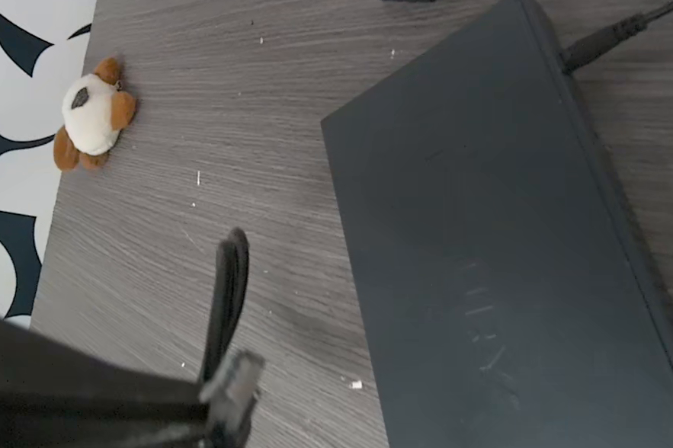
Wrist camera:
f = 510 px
<question>Which way should the wrist camera pan, right or left, to bring the thin black power lead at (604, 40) to the middle of the image?</question>
<answer>Right.</answer>
<question>If a pan meant to centre the thin black power lead went the wrong way, which edge of the view would the thin black power lead drift toward, right or left?</question>
<answer>Right.</answer>
